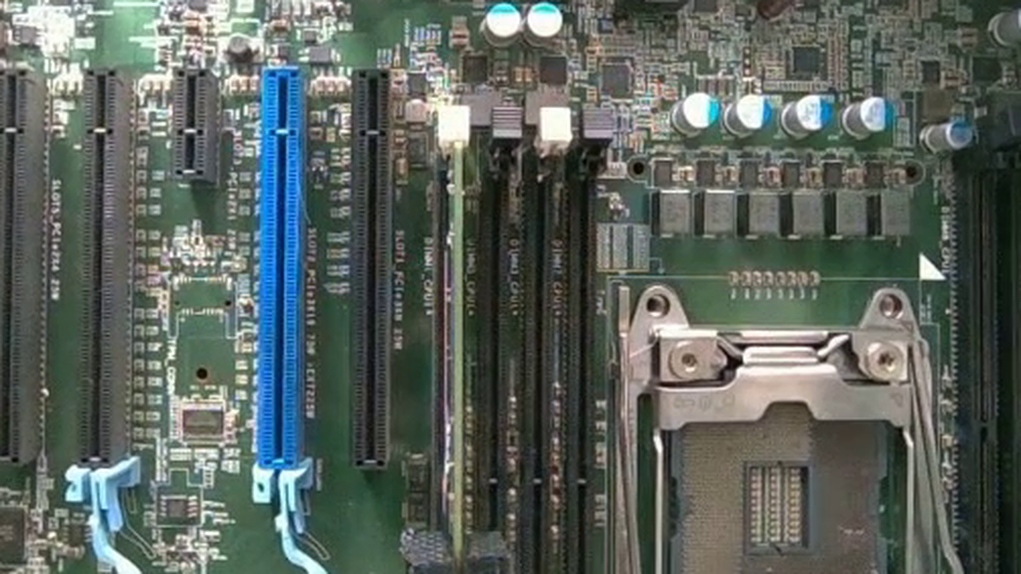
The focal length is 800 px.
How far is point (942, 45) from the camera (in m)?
0.194
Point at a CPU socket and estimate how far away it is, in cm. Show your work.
Location: (778, 481)
Endpoints: (618, 495), (945, 498)
Span in pixels = sqrt((945 - 618)**2 + (498 - 495)**2) = 327 px
Actual span ~ 7.8 cm
Distance = focal length * actual span / span in pixels = 800 * 7.8 / 327 = 19.1 cm
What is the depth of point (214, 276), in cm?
19.0
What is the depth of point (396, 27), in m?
0.192
